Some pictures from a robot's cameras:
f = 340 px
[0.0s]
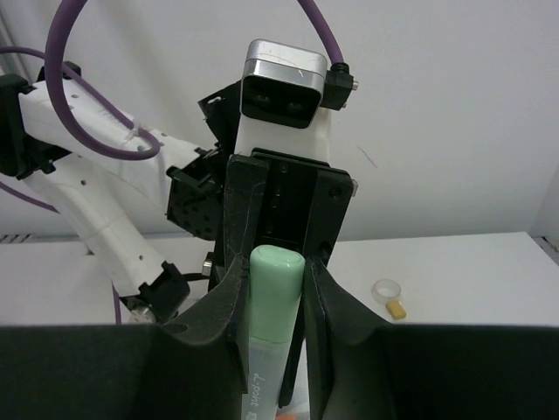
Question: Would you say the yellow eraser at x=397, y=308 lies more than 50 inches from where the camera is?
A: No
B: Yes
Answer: A

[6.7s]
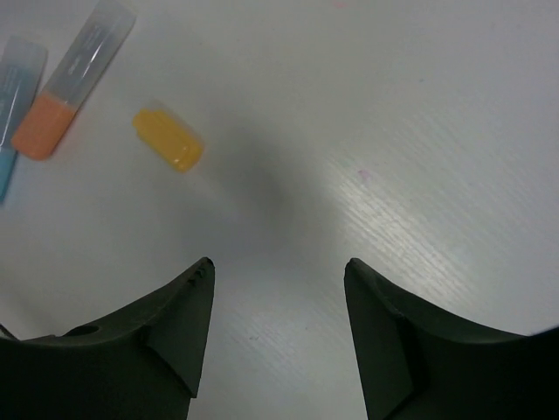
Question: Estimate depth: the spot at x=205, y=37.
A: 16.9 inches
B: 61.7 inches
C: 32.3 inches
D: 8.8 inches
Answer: D

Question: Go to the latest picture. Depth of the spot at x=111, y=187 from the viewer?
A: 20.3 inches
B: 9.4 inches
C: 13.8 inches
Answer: B

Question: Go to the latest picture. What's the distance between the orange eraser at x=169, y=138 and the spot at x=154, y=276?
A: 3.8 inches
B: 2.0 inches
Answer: A

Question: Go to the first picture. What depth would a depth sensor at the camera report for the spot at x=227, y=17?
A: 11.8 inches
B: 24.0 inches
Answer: B

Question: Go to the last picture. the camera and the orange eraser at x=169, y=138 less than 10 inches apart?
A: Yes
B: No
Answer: A

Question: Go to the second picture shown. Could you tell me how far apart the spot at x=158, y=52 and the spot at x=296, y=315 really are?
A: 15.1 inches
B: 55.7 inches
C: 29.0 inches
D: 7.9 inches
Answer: D

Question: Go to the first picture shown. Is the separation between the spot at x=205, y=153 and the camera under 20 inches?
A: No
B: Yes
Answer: B

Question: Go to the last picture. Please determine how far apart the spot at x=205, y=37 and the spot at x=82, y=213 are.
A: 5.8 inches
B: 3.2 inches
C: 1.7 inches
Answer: A

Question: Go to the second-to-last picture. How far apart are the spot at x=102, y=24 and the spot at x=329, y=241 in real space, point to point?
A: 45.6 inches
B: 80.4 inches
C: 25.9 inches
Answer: C

